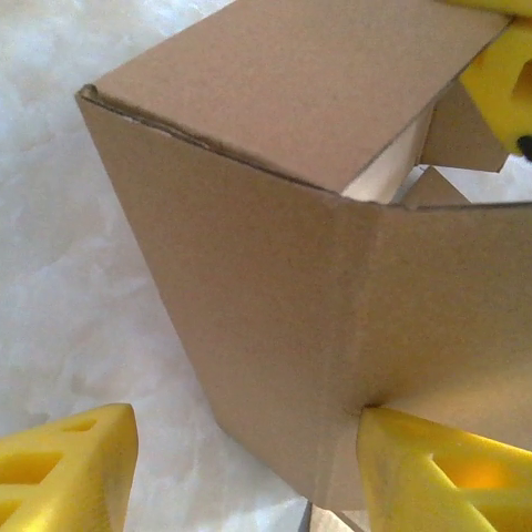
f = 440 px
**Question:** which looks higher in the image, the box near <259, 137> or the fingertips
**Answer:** The box near <259, 137>

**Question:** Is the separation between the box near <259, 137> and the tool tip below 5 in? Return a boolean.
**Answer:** True

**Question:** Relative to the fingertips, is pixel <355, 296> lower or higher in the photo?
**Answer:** Higher

